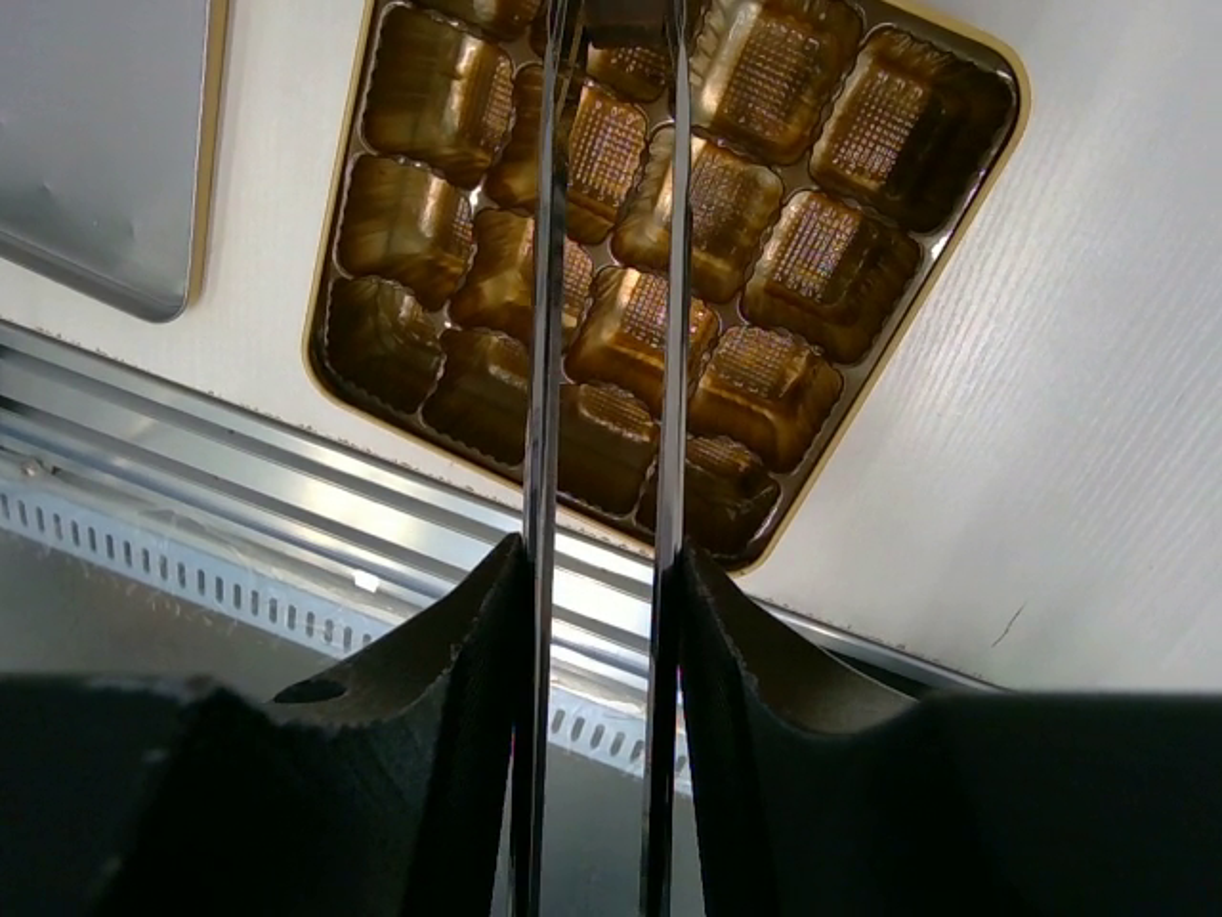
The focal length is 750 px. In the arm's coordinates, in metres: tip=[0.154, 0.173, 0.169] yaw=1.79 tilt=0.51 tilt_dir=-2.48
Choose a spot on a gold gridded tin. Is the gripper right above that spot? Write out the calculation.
Gold gridded tin: pixel (860, 123)
Where the gripper would land: (702, 344)
Gap right in the image ≈ 0.046 m
Gap up in the image ≈ 0.079 m
Image right, in the arm's axes = (cos(yaw), sin(yaw)) = (cos(1.79), sin(1.79)) = (-0.217, 0.976)
Image up, in the arm's axes = (-sin(yaw), cos(yaw)) = (-0.976, -0.217)
Move = gap right * image right + gap up * image up = 0.046 * (-0.217, 0.976) + 0.079 * (-0.976, -0.217) = (-0.087, 0.028) m
New position = tip + move = (0.154, 0.173) + (-0.087, 0.028) = (0.067, 0.201) m
Distance to move = sqrt((-0.087)^2 + 0.028^2) = 0.091 m
Lined up (within 0.02 m)? 0.091 >= 0.02, so no
